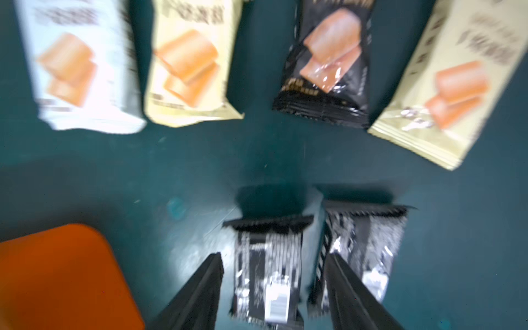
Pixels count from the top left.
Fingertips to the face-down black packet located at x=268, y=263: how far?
0.6 in
